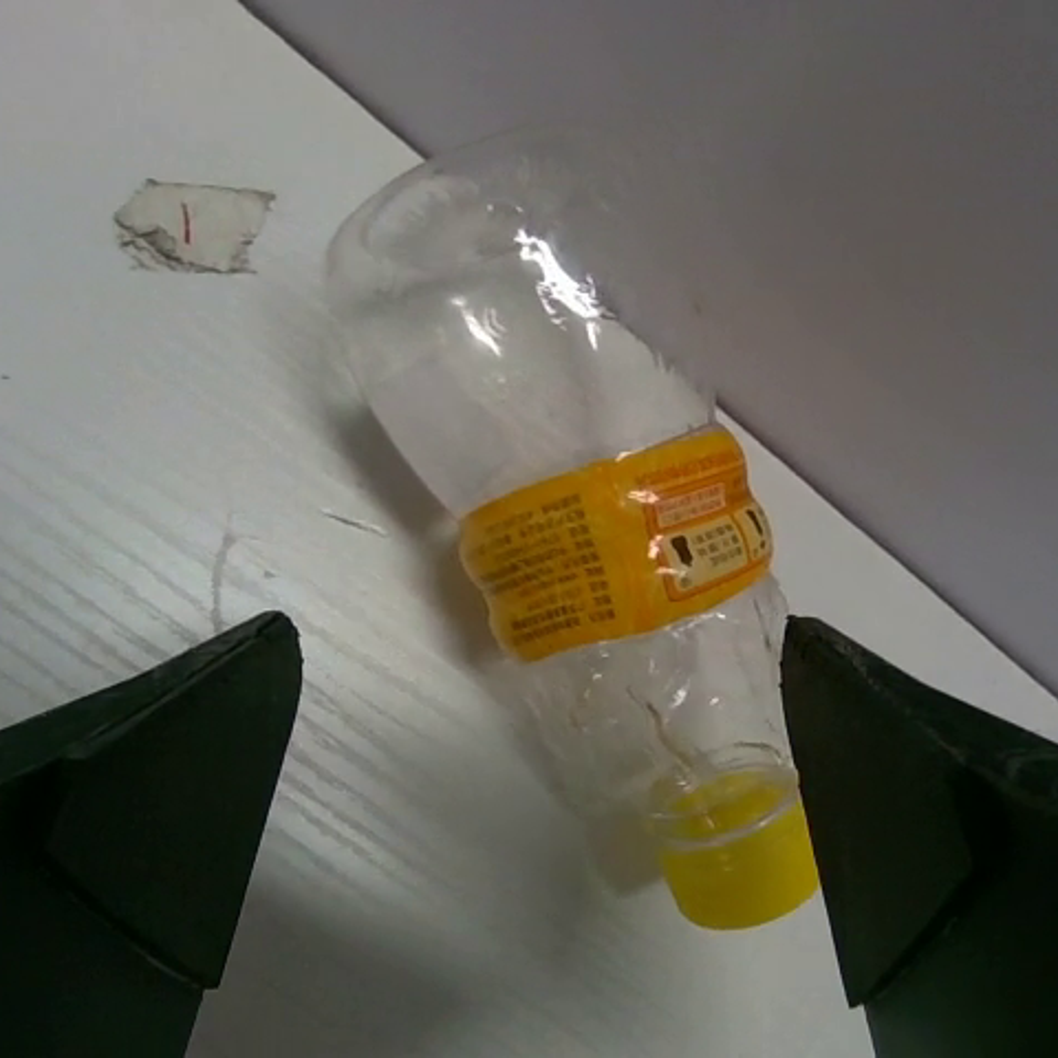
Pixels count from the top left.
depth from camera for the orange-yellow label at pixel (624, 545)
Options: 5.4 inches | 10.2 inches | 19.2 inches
5.4 inches
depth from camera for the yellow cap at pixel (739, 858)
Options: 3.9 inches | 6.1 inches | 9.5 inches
6.1 inches
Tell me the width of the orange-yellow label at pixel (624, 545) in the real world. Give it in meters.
0.028 meters.
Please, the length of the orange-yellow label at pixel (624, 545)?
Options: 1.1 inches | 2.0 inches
2.0 inches
